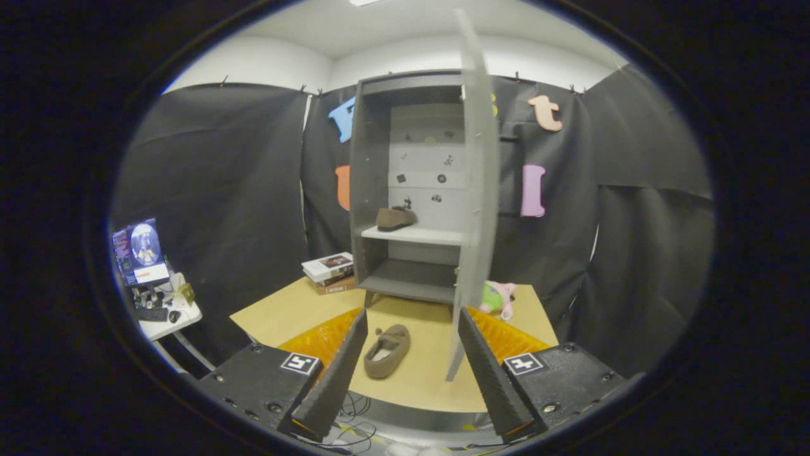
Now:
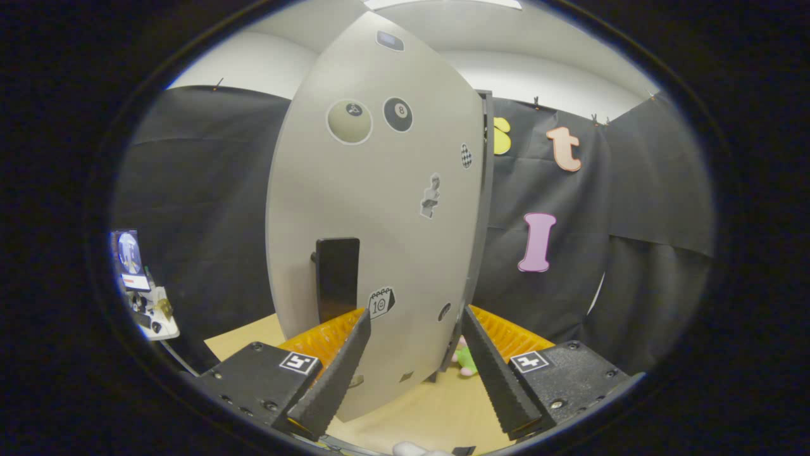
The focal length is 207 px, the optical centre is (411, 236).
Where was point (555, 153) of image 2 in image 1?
[537, 116]
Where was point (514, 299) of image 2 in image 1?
[518, 245]
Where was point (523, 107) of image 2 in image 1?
[505, 81]
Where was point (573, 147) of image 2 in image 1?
[553, 111]
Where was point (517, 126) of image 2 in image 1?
[501, 96]
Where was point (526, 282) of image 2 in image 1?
[527, 228]
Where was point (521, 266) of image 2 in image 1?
[520, 211]
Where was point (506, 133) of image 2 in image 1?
[493, 102]
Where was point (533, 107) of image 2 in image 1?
[515, 80]
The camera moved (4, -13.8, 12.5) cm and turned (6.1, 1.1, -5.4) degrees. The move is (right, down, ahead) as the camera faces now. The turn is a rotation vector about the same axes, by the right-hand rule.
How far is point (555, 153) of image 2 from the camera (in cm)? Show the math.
Same point in image 1: (537, 116)
Lens distortion: too large to triangulate
Estimated depth ~ 77.5 cm
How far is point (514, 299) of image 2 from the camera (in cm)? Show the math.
Same point in image 1: (518, 245)
Lens distortion: too large to triangulate
Estimated depth ~ 90.8 cm
